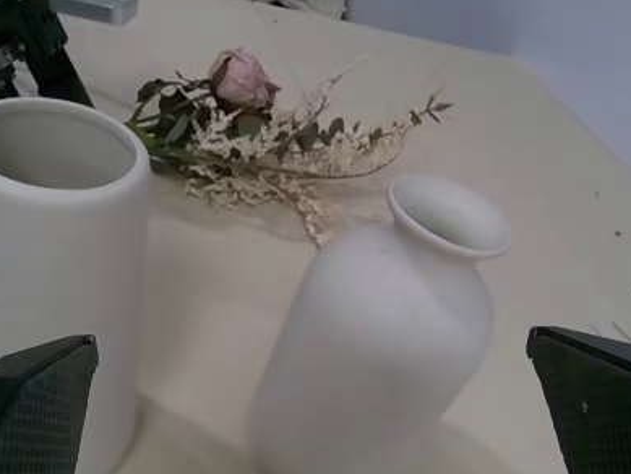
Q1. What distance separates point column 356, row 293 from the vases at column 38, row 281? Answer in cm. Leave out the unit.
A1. 10.5

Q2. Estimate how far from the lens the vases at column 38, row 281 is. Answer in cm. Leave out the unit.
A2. 18.0

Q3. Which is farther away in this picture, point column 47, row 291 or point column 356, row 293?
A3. point column 356, row 293

